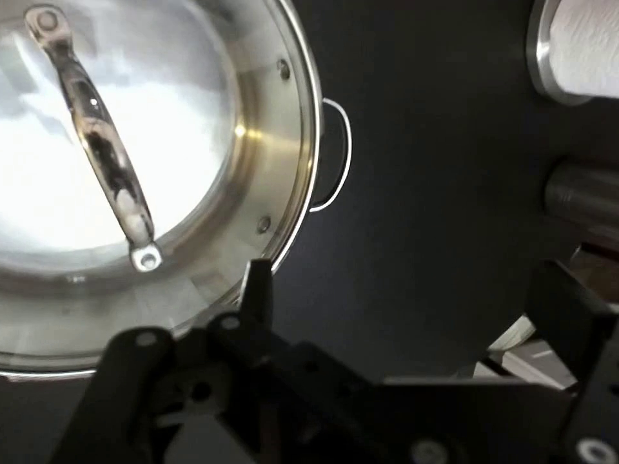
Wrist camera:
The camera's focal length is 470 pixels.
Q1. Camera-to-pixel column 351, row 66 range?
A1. 40.9 centimetres

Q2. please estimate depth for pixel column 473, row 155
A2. 51.5 centimetres

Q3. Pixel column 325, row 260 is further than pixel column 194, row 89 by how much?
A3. 11.2 centimetres

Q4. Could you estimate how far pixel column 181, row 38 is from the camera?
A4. 33.8 centimetres

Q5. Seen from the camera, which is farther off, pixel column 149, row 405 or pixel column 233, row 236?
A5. pixel column 233, row 236

